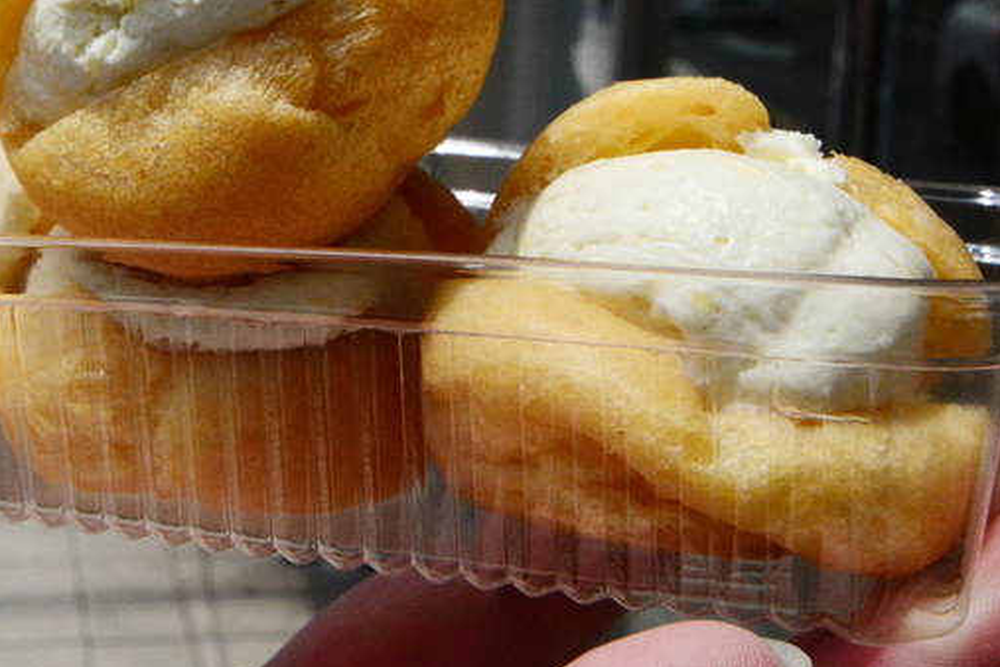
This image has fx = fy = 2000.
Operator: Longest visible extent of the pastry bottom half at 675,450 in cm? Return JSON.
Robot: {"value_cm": 5.7}
